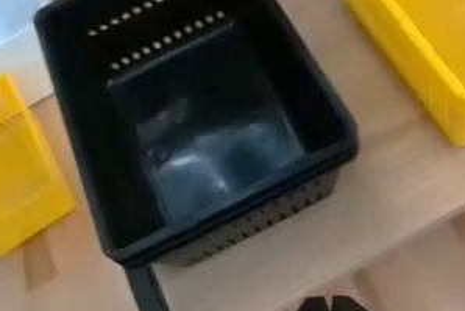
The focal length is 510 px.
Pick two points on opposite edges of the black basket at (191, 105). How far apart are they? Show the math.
Real size ≈ 11.3 cm
Edges: (77, 157), (303, 44)
Apparent size = √((303 − 77)² + (157 − 44)²) = 253 px
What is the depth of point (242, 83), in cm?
28.5
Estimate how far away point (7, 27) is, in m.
0.566
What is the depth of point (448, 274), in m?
0.390
